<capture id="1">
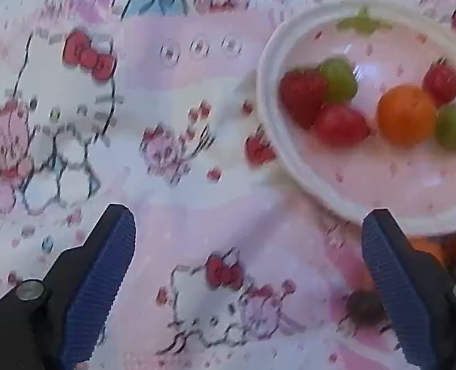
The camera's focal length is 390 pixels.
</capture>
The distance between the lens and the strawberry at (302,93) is 9.4 inches.
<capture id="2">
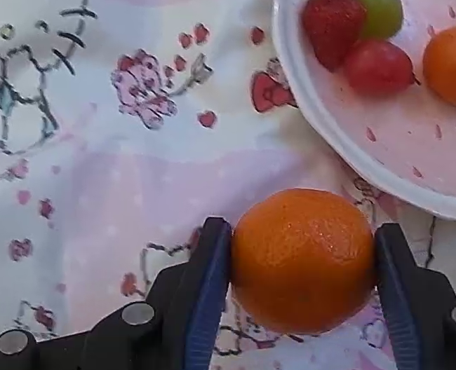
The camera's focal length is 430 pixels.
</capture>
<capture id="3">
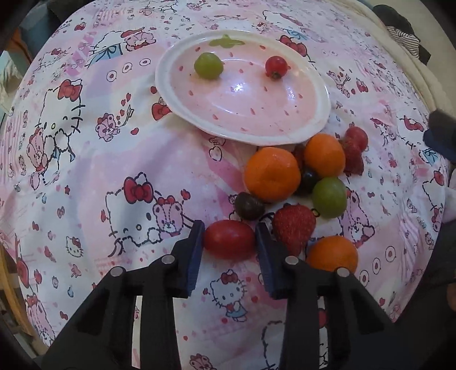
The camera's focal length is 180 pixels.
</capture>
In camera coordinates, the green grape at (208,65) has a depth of 6.2 inches.
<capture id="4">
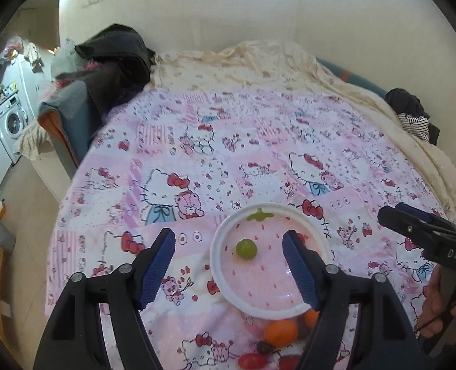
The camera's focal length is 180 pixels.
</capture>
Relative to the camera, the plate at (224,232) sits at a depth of 11.0 inches.
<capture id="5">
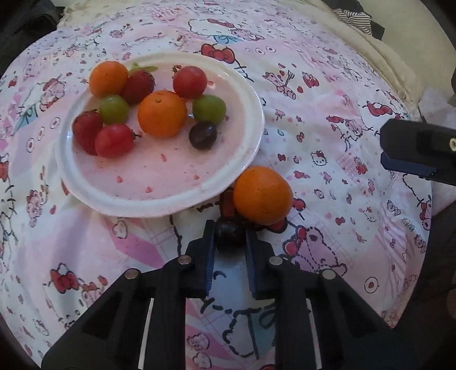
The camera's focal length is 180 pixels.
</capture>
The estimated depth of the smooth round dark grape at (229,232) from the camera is 4.1 inches.
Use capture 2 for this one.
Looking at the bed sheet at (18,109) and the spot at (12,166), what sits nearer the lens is the spot at (12,166).
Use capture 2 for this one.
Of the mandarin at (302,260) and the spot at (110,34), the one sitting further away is the spot at (110,34).
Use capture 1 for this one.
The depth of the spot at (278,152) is 8.7 inches.
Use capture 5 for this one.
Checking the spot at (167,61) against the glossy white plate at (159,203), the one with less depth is the glossy white plate at (159,203).
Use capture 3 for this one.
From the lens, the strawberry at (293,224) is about 4.2 inches away.
